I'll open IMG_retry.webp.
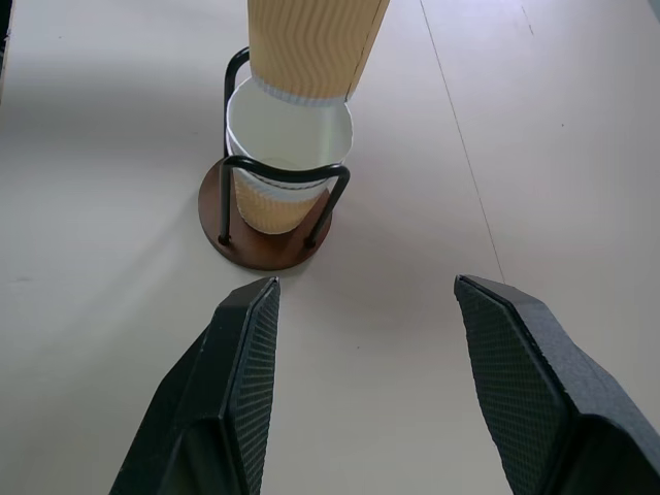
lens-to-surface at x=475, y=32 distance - 47.5 centimetres
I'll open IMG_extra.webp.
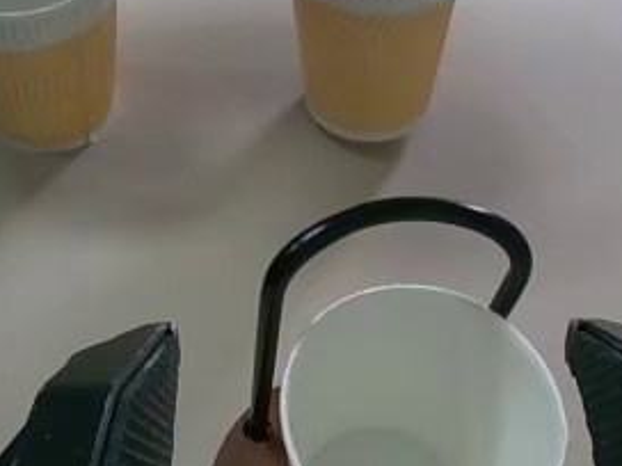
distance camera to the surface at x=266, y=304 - 23.4 centimetres
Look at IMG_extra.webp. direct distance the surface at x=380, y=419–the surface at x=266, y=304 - 10.1 centimetres
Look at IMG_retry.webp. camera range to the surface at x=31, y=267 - 26.8 centimetres
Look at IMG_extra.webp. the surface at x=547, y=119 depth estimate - 41.8 centimetres
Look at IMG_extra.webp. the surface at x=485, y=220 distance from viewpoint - 22.7 centimetres
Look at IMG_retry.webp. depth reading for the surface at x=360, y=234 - 33.6 centimetres
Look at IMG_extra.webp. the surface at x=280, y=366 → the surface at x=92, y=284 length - 8.0 centimetres
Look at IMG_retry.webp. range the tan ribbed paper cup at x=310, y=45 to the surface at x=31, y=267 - 23.7 centimetres
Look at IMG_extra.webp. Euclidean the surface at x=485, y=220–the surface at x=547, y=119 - 20.7 centimetres
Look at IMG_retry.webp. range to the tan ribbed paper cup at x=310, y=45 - 15.9 centimetres
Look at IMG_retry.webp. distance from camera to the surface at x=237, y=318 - 7.5 centimetres
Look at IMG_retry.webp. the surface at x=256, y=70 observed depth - 18.8 centimetres
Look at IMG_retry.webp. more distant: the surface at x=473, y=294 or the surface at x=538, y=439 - the surface at x=473, y=294
